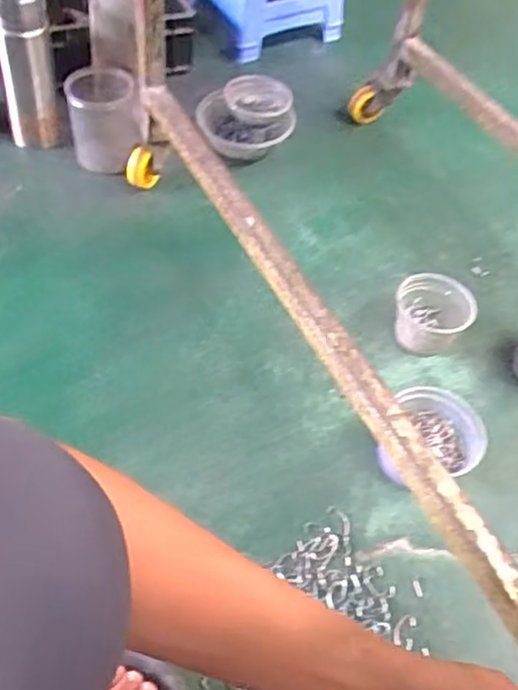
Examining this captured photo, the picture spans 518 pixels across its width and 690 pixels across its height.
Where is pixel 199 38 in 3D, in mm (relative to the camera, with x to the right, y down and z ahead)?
(-131, -672, 1408)

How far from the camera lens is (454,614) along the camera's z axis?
697 mm

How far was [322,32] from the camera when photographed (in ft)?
4.947

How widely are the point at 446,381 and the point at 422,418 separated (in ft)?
0.382

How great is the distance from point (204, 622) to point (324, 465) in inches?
17.73

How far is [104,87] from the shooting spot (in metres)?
1.073

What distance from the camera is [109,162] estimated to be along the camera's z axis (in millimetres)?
1093

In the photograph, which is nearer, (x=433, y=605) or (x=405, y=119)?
(x=433, y=605)

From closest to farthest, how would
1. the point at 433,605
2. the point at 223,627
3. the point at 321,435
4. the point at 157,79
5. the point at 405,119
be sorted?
the point at 223,627
the point at 433,605
the point at 321,435
the point at 157,79
the point at 405,119

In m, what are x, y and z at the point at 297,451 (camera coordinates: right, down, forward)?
(0.047, 0.130, 0.800)

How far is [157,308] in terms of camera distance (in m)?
0.919

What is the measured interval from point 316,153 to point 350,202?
183 millimetres

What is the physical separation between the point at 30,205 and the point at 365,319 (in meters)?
0.570

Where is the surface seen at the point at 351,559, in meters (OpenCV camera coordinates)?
(0.100, 0.234, 0.716)

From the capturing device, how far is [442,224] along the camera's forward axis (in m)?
1.082

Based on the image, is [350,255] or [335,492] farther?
[350,255]

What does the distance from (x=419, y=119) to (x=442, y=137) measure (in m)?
0.052

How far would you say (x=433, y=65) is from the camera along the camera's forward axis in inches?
44.96

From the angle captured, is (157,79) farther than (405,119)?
No

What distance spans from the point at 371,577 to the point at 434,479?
17.1 centimetres

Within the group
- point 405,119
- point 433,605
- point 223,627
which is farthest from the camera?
point 405,119

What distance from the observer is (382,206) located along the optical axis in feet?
3.587

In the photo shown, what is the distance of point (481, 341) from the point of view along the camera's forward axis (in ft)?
3.081
